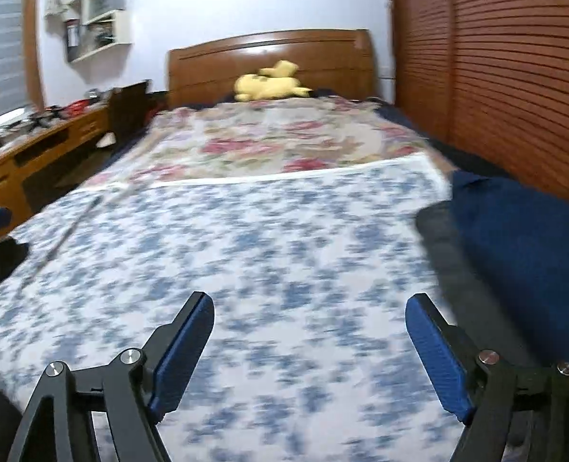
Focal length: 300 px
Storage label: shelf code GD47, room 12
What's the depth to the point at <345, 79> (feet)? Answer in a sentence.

The point at <345, 79> sits about 6.2 feet away.

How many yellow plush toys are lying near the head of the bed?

There is one yellow plush toy.

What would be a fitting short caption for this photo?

Robot gripper over a bed in a bedroom

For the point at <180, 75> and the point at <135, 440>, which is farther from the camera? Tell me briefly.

The point at <180, 75>.

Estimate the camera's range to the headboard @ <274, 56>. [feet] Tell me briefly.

Close to 6.0 feet.

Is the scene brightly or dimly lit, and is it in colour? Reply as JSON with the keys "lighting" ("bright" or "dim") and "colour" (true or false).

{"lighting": "bright", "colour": true}

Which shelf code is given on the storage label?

GD47

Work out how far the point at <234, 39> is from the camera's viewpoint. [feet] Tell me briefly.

5.9 feet or so.

